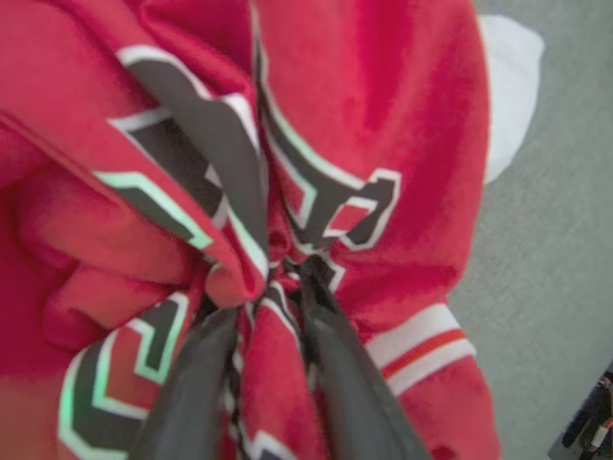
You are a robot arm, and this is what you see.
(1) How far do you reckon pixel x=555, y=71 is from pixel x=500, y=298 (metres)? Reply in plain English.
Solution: Straight-line distance, pixel x=555, y=71 to pixel x=500, y=298: 0.106 m.
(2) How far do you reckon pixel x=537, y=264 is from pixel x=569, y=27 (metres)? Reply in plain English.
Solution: Straight-line distance, pixel x=537, y=264 to pixel x=569, y=27: 0.112 m.
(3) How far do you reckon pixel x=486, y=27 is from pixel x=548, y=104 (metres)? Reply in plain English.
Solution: Straight-line distance, pixel x=486, y=27 to pixel x=548, y=104: 0.045 m.
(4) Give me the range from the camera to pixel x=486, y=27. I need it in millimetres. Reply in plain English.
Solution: Looking through the camera, pixel x=486, y=27 is about 135 mm away.
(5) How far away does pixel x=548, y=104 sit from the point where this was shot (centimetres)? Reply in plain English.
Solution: The distance between the lens and pixel x=548, y=104 is 14.6 cm.
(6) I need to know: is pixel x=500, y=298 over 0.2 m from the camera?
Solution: Nope.
